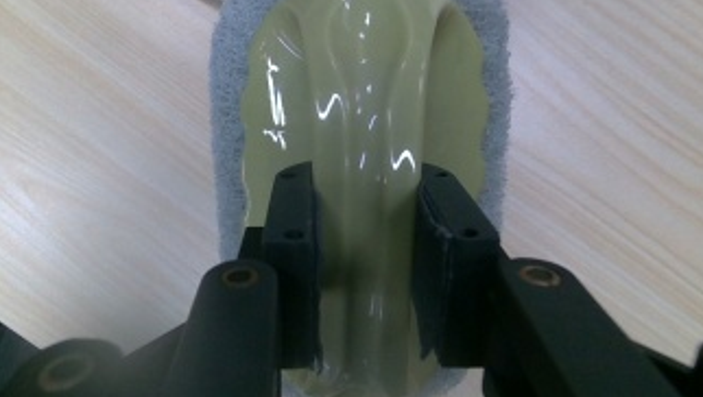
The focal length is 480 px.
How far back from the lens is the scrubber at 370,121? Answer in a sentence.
I'd estimate 9 cm.
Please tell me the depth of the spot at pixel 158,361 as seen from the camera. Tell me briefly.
Maybe 6 cm.
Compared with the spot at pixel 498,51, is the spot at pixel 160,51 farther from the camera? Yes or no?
Yes
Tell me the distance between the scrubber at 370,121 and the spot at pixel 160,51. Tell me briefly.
Somewhere around 16 cm.
